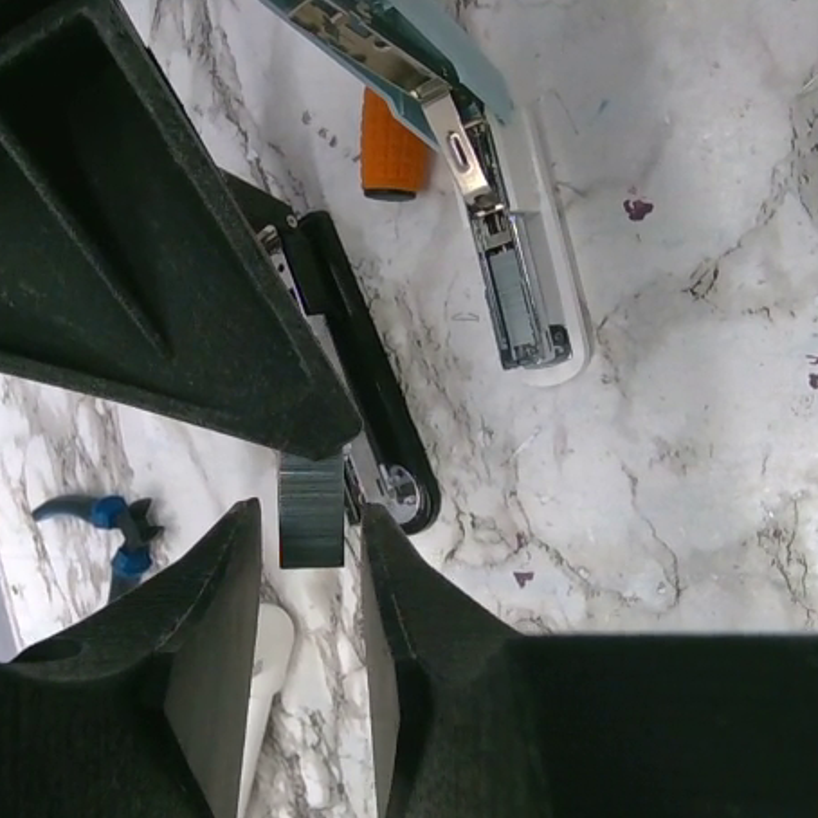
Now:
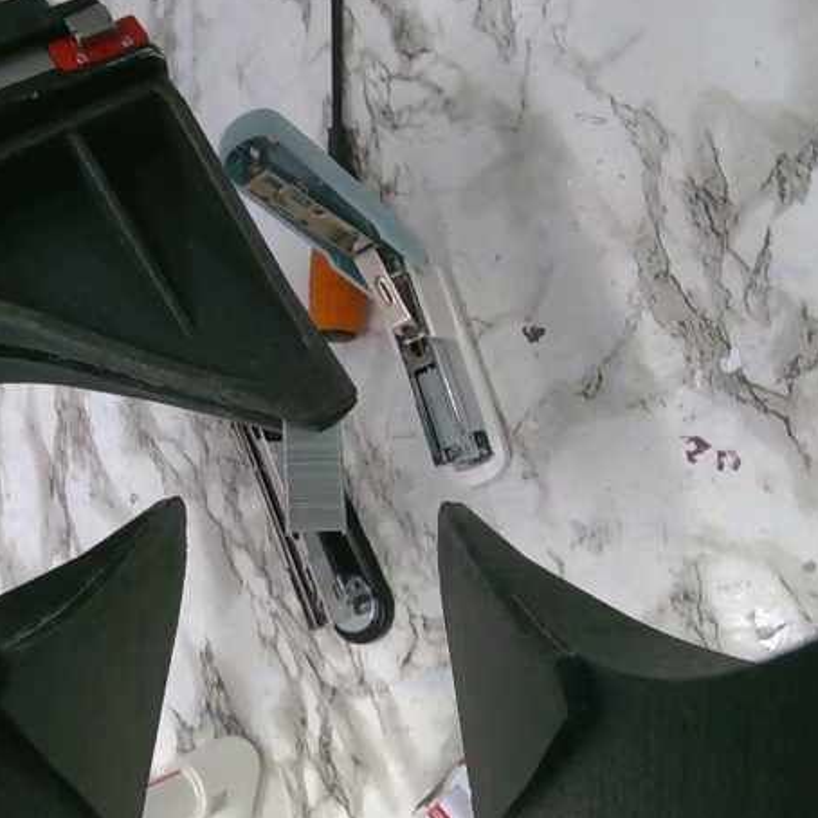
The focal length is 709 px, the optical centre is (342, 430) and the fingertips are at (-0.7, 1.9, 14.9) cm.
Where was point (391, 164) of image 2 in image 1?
out of view
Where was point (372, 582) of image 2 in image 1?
[418, 475]
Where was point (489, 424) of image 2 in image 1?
[569, 317]
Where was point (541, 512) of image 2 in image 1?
[619, 422]
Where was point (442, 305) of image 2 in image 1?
[525, 166]
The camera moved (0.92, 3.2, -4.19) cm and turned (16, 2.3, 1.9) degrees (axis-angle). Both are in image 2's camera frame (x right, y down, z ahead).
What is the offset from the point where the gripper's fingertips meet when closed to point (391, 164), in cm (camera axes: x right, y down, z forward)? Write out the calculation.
Same point in image 1: out of view, so can't triangulate
Depth ≈ 34.1 cm
Right of the camera = (x - centre x) · depth / focal length = (391 - 342) · 34.1 / 709 = 2.4 cm
Down from the camera = (y - centre y) · depth / focal length = (164 - 430) · 34.1 / 709 = -12.8 cm
From the fingertips = (right, down, depth) - fingertips = (2.4, -12.8, 34.1) - (-0.7, 1.9, 14.9) = (3.1, -14.7, 19.2) cm
Between the fingers? no
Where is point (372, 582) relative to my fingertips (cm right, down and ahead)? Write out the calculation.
Same point in image 1: (418, 475)
Lens distortion: small
Without the rotation = (418, 475) rotated by (-16, -2.3, -1.9) degrees = (398, 680)
Shift in y = 680 - 582 = 98 px
Pixels from centre = 680 - 430 = 250 px
Depth = (focal length · move down - pixels from centre · move ahead) / shift = (709 · 3.2 - 250 · (-4.19)) / 98 = (2268.8 - (-1047.5)) / 98 = 3316.3 / 98 = 33.8 cm
Right of the camera = (x - centre x) · depth / focal length = (372 - 342) · 33.8 / 709 = 1.4 cm
Down from the camera = (y - centre y) · depth / focal length = (582 - 430) · 33.8 / 709 = 7.2 cm
From the fingertips = (right, down, depth) - fingertips = (1.4, 7.2, 33.8) - (-0.7, 1.9, 14.9) = (2.1, 5.3, 18.9) cm
Between the fingers? no
